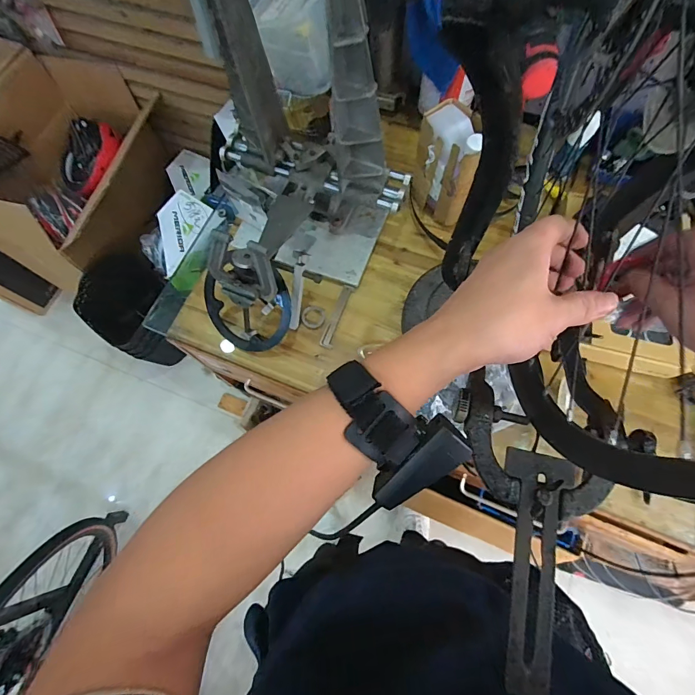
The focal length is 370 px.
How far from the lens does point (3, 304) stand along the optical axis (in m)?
1.694

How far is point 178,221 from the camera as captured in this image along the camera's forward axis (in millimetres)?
1273

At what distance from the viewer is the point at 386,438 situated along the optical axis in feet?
0.702

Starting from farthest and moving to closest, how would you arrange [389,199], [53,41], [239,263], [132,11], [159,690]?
[53,41] > [132,11] > [389,199] > [239,263] > [159,690]

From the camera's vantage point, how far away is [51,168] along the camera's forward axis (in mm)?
1389

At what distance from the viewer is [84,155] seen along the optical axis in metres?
1.434

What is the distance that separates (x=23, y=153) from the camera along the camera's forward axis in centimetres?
132.2

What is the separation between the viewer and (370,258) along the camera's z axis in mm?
774

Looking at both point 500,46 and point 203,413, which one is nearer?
point 500,46

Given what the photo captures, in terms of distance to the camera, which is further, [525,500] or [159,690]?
[525,500]

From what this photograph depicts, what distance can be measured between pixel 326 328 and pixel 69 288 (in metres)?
1.606

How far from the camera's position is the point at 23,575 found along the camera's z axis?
32.93 inches

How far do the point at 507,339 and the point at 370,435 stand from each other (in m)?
0.098

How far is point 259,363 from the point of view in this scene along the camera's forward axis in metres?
0.726

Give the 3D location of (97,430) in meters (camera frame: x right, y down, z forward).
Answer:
(-1.061, 0.353, 1.575)

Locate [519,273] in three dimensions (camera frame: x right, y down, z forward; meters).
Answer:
(0.105, -0.045, 0.226)

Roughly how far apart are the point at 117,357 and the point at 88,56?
3.821 ft

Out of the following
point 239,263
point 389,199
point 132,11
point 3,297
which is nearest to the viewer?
point 239,263

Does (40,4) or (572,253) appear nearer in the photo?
(572,253)

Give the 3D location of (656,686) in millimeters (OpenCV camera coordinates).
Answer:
(963, 1056, 1155)

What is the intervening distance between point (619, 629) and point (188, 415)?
170.0 centimetres

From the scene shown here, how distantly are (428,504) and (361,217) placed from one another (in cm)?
74.6

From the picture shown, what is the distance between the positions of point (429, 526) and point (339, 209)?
1.071 metres
